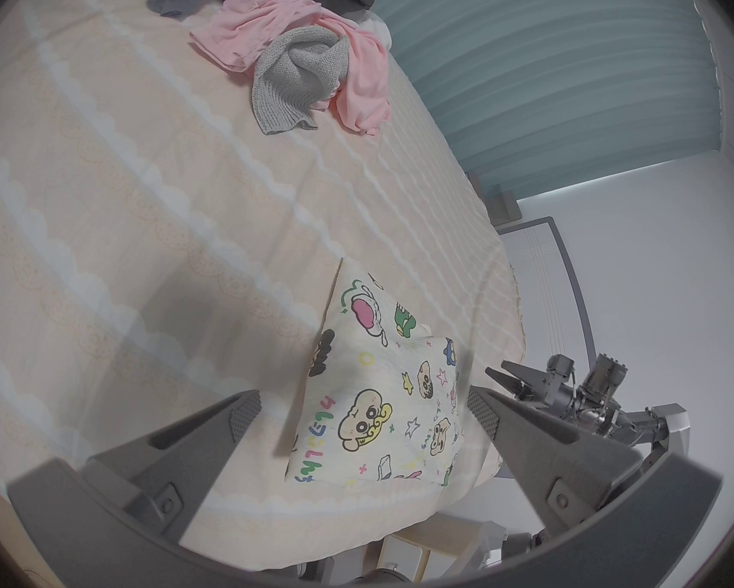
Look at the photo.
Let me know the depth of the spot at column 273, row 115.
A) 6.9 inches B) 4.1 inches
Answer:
A
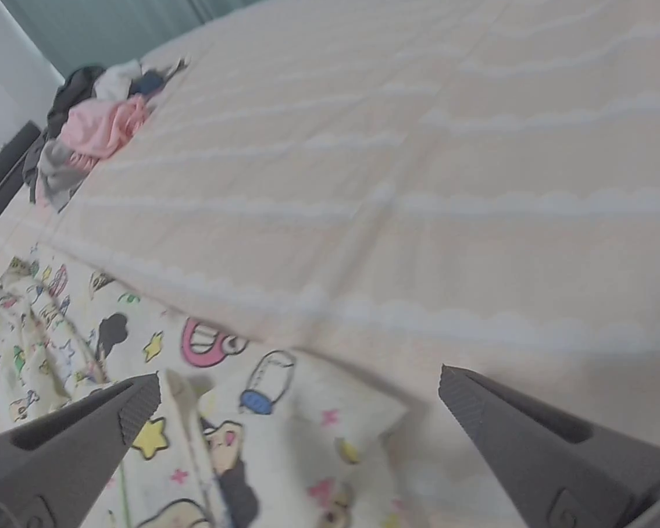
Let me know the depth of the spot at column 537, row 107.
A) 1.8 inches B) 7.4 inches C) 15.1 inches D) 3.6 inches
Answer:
B
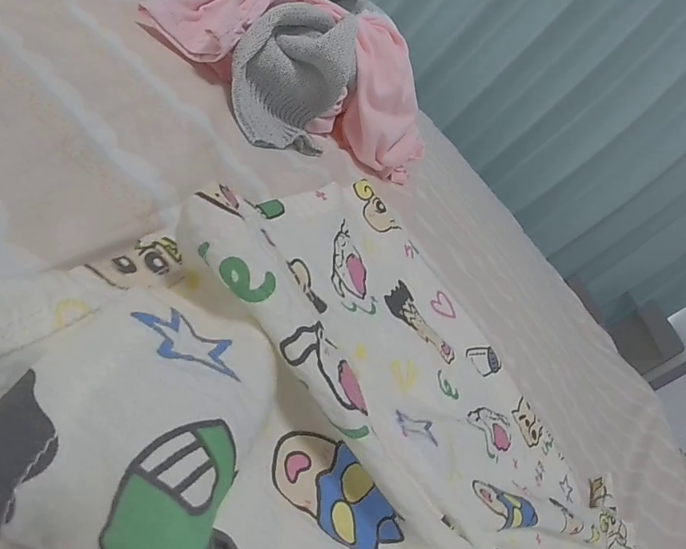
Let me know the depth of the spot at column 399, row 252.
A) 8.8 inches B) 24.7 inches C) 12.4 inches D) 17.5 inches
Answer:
C
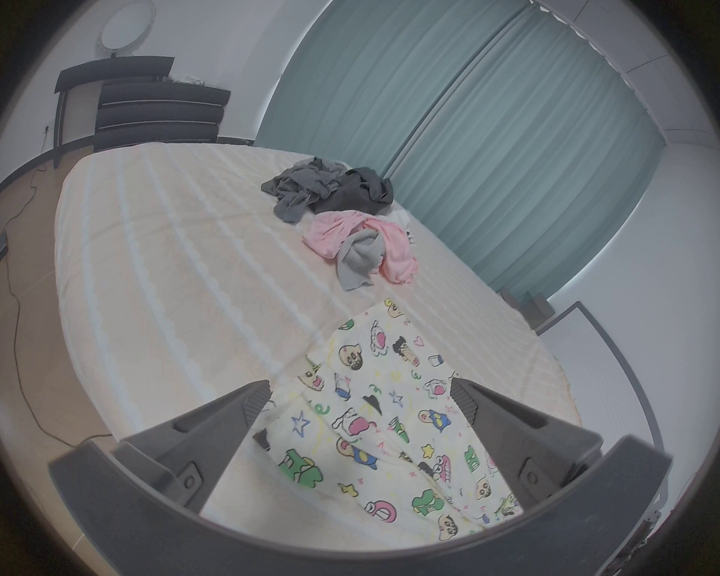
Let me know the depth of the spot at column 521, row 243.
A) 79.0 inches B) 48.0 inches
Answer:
B
